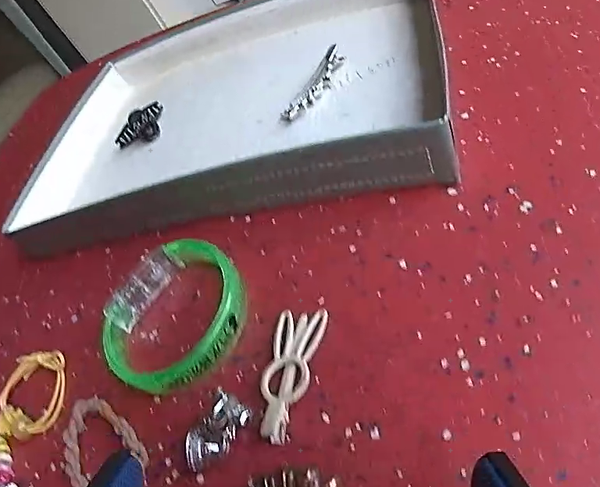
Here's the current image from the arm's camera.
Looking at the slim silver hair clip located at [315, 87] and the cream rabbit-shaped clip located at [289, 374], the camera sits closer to the cream rabbit-shaped clip.
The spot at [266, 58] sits 34.5 cm from the camera.
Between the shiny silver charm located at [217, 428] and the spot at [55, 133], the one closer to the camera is the shiny silver charm located at [217, 428].
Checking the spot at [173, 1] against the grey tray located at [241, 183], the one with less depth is the grey tray located at [241, 183].
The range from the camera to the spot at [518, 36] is 26.3 cm.
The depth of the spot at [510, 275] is 17.1 cm.
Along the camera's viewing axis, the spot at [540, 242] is 17.4 cm out.
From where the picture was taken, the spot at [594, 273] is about 15.7 cm away.
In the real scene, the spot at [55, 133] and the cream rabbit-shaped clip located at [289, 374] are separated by 42.3 cm, point to point.
